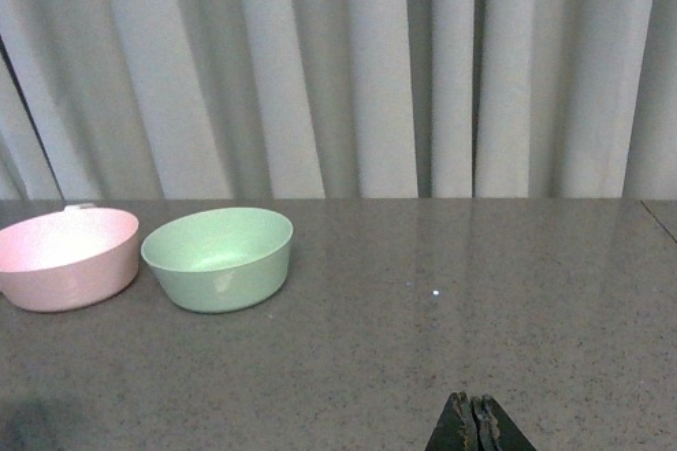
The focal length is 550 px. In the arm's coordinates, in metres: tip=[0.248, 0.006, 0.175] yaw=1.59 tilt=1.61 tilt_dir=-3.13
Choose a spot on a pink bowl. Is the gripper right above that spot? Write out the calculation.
Pink bowl: pixel (88, 269)
Going straight down, the gripper lands: below the picture
Offset right in the picture: about -0.256 m
Offset up in the picture: about 0.293 m
Picture right, in the arm's axes = (cos(yaw), sin(yaw)) = (cos(1.59), sin(1.59)) = (-0.019, 1.000)
Picture up, in the arm's axes = (-sin(yaw), cos(yaw)) = (-1.000, -0.019)
Move = offset right * picture right + offset up * picture up = -0.256 * (-0.019, 1.000) + 0.293 * (-1.000, -0.019) = (-0.288, -0.262) m
Goal = tip + move = (0.248, 0.006) + (-0.288, -0.262) = (-0.040, -0.256) m
Distance to move = sqrt((-0.288)^2 + (-0.262)^2) = 0.389 m
Lined up (within 0.02 m)? 0.389 >= 0.02, so no
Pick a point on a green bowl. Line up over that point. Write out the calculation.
Green bowl: pixel (234, 243)
Going straight down, the gripper lands: below the picture
Offset right in the picture: about -0.169 m
Offset up in the picture: about 0.376 m
Picture right, in the arm's axes = (cos(yaw), sin(yaw)) = (cos(1.59), sin(1.59)) = (-0.019, 1.000)
Picture up, in the arm's axes = (-sin(yaw), cos(yaw)) = (-1.000, -0.019)
Move = offset right * picture right + offset up * picture up = -0.169 * (-0.019, 1.000) + 0.376 * (-1.000, -0.019) = (-0.373, -0.176) m
Goal = tip + move = (0.248, 0.006) + (-0.373, -0.176) = (-0.125, -0.170) m
Distance to move = sqrt((-0.373)^2 + (-0.176)^2) = 0.412 m
Lined up to begin with (within 0.02 m)? 0.412 >= 0.02, so no
